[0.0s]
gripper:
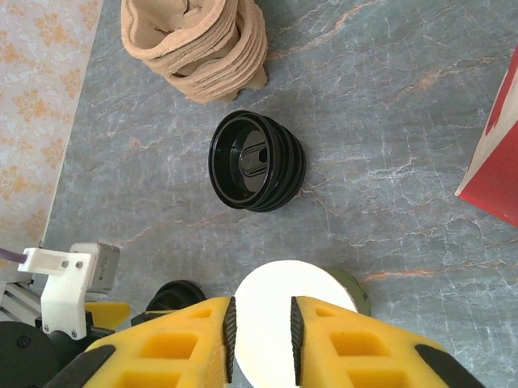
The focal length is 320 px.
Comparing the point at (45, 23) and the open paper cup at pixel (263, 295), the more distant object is the point at (45, 23).
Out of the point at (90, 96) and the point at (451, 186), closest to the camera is the point at (451, 186).
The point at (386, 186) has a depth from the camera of 28.4 cm.
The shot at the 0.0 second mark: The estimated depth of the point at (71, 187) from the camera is 51.8 cm.
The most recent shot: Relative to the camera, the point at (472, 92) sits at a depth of 26.2 cm.
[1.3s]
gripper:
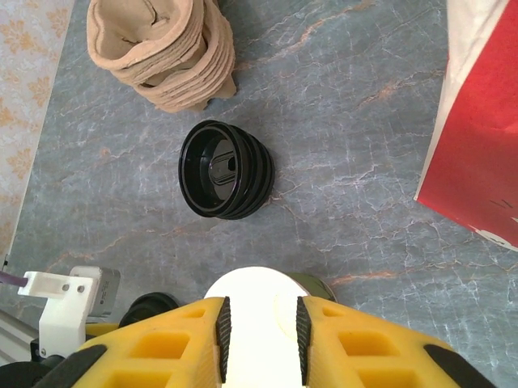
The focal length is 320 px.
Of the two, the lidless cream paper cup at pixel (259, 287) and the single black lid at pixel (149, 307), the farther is the single black lid.
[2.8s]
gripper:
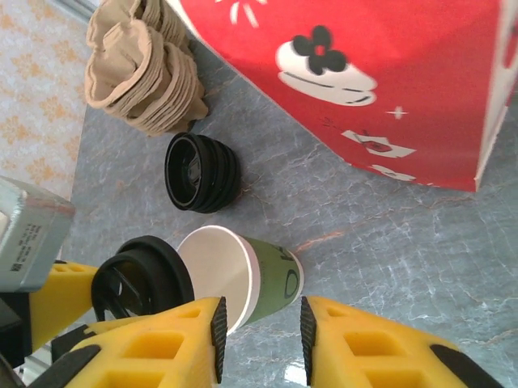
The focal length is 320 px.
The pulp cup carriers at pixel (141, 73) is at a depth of 33.7 cm.
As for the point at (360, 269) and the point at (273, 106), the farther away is the point at (273, 106).
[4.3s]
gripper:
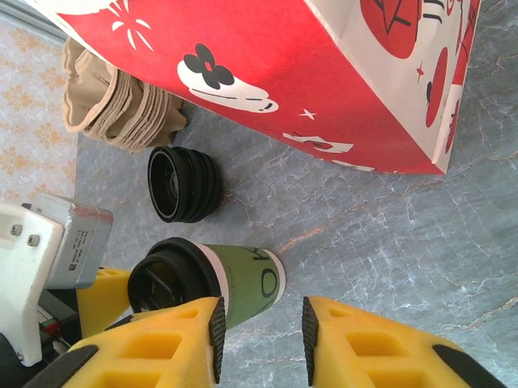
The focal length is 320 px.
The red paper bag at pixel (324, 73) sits 9.2 cm from the camera.
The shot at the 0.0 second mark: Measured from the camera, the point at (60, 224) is 51.8 cm away.
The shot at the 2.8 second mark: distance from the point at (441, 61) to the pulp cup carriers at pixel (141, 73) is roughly 31.9 cm
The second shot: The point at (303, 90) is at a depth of 33.3 cm.
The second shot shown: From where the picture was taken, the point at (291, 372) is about 18.2 cm away.
